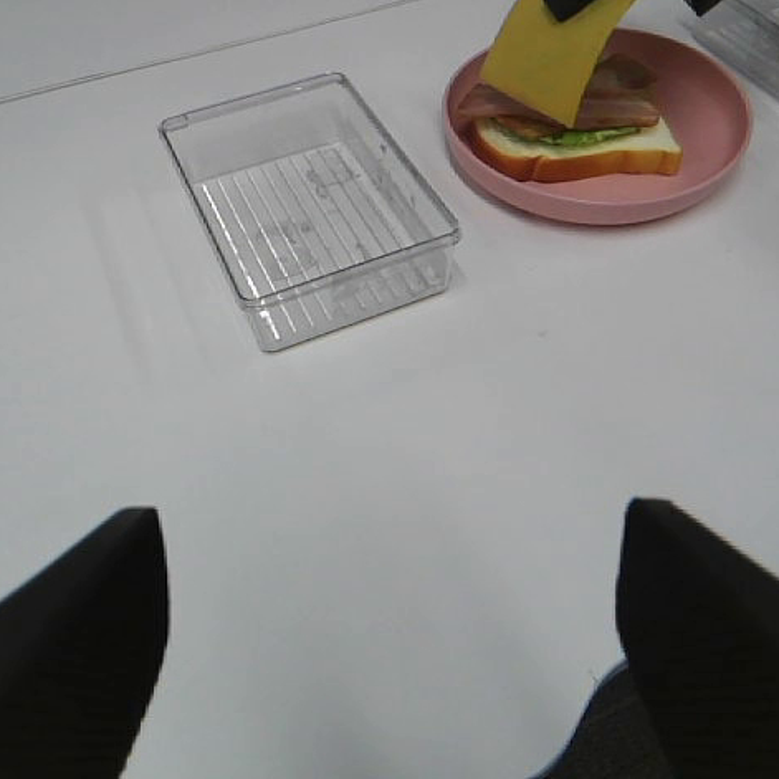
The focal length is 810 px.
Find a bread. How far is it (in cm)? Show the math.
Position in the image: (647, 151)
Edges: (475, 149), (680, 151)
Apparent span = √((680 − 475)² + (151 − 149)²) = 205 px
Real span ≈ 13.5 cm
Distance = focal length × real span ÷ apparent span = 810 × 13.5 ÷ 205 = 53.3 cm
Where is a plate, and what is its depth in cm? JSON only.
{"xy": [702, 101], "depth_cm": 58.9}
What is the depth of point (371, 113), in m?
0.539
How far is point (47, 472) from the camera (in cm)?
42.4
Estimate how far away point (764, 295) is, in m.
0.488
